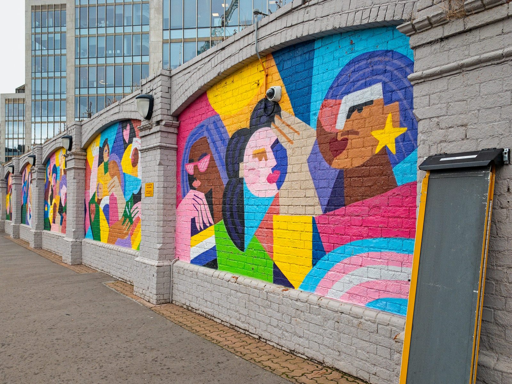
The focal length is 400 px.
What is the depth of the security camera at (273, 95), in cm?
533.6
